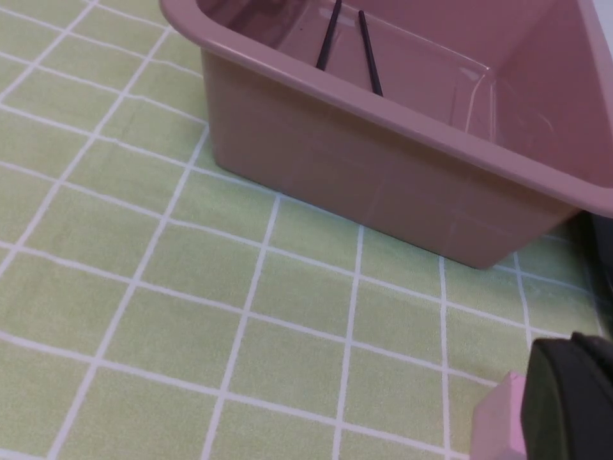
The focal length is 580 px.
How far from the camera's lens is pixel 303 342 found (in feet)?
0.832

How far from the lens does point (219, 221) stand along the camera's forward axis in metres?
0.287

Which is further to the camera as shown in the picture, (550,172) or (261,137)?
(261,137)

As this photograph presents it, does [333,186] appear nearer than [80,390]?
No

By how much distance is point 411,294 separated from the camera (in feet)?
0.958

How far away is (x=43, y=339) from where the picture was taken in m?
0.222

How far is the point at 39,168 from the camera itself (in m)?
0.277

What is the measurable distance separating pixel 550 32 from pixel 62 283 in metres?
0.375

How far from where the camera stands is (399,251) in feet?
1.022

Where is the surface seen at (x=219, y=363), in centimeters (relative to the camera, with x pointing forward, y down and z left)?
(23.5, 5.4, 3.5)

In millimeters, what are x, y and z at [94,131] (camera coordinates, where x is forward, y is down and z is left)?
(305, -50, 108)

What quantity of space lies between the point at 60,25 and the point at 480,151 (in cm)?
26.4

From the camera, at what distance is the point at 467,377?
0.875ft

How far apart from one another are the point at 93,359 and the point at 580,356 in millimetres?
178

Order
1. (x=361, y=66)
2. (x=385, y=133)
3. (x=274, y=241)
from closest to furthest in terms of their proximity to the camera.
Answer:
(x=385, y=133) → (x=274, y=241) → (x=361, y=66)

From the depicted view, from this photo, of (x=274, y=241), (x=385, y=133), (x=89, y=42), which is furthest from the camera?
(x=89, y=42)

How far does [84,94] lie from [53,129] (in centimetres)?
3.4

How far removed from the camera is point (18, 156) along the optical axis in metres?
0.278

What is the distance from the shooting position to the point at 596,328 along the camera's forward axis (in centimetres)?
31.6

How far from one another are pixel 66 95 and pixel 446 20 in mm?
313

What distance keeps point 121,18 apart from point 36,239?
0.625 ft

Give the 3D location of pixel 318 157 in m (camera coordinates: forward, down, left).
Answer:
(0.275, -0.035, -0.006)
